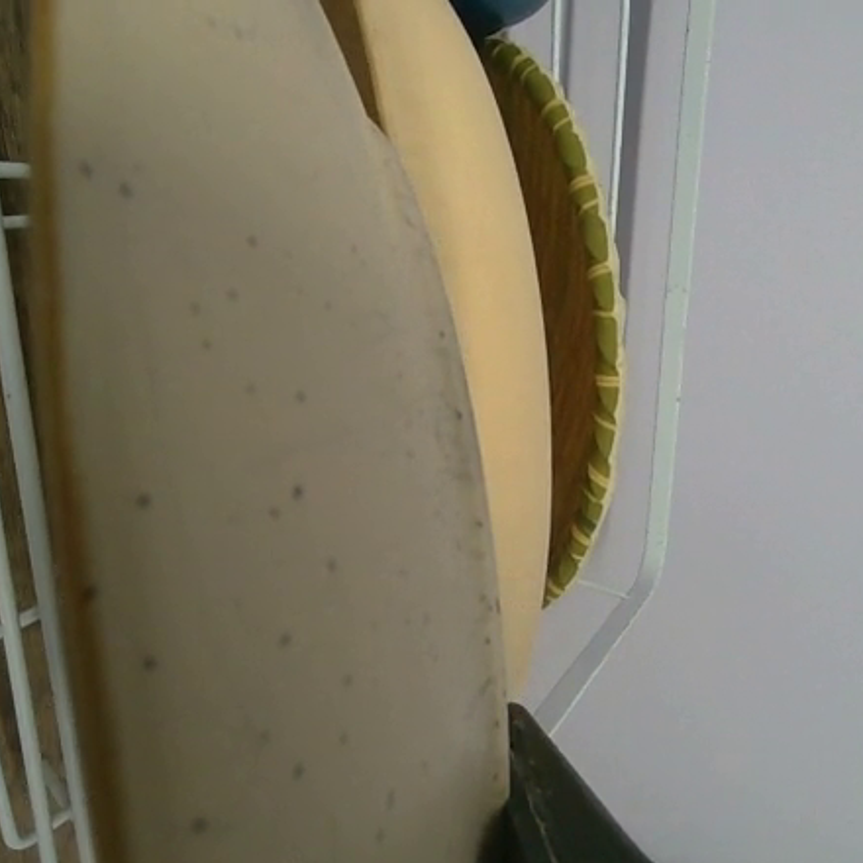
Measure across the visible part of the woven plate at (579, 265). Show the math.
Actual size ≈ 11.5 cm
Edge pixels: (538, 64), (594, 533)
Apparent size = √((594 - 538)² + (533 - 64)²) = 472 px
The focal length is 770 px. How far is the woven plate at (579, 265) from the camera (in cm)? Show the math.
Depth = focal length · actual size / apparent size = 770 · 11.5 / 472 = 18.8 cm
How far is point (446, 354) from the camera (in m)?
0.09
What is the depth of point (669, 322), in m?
0.35
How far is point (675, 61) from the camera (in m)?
0.36
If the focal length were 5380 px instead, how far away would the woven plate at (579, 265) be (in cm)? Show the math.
Depth = focal length · actual size / apparent size = 5380 · 11.5 / 472 = 131.1 cm
